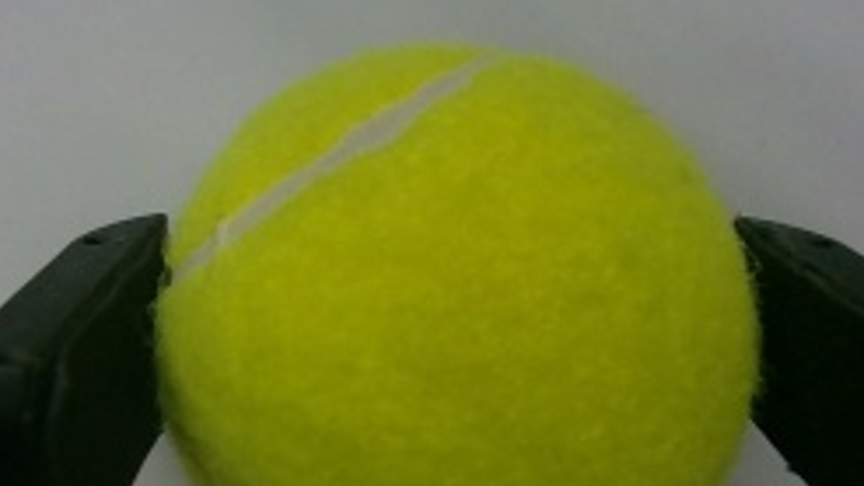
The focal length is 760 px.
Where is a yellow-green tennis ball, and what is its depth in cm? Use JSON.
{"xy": [459, 312], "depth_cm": 6.5}
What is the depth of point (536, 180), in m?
0.068
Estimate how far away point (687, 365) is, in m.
0.070
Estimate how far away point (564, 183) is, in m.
0.068
